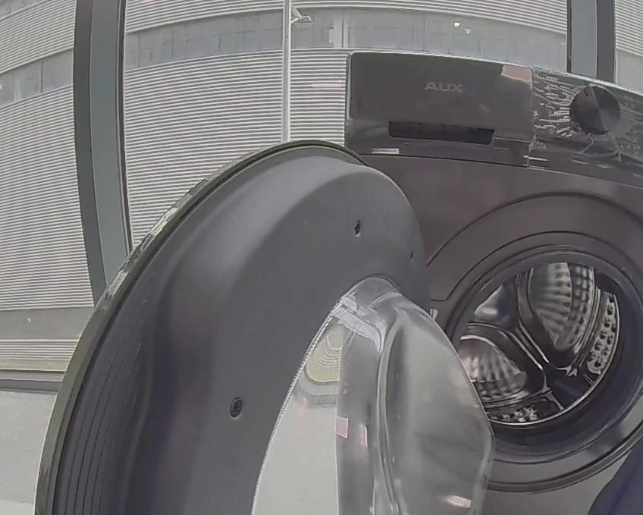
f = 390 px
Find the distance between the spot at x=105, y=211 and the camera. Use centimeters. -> 118.9 cm
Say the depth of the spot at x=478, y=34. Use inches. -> 43.9 in
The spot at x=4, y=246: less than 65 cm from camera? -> no
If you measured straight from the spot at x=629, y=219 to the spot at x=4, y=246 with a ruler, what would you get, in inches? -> 73.4 in
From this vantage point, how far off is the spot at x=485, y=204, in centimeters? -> 45.6 cm
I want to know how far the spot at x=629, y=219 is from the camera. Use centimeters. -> 43.4 cm
